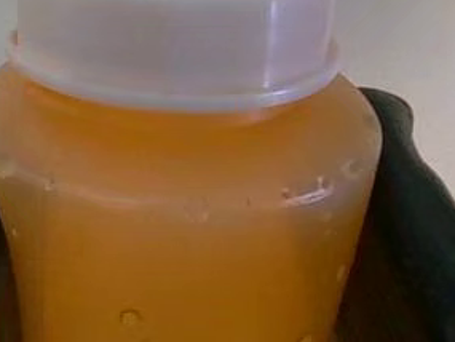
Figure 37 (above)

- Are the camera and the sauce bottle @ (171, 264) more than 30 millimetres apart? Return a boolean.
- True
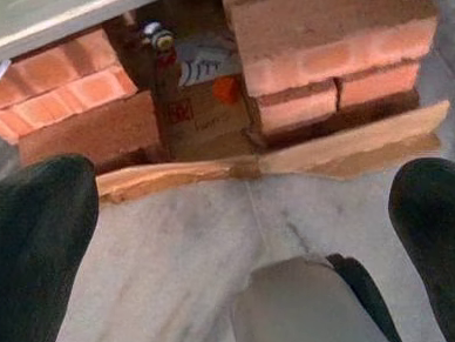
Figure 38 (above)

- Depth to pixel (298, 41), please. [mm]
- 490 millimetres.
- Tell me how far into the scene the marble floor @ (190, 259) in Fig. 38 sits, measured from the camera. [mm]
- 612 millimetres.
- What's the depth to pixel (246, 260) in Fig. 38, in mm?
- 597 millimetres.
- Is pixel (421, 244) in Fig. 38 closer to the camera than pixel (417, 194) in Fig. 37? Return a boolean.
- False
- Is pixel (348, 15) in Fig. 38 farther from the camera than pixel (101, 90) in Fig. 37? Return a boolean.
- True
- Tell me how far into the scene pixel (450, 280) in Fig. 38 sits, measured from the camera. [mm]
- 82 millimetres.
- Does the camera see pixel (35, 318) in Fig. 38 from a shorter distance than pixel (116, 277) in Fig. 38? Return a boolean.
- True
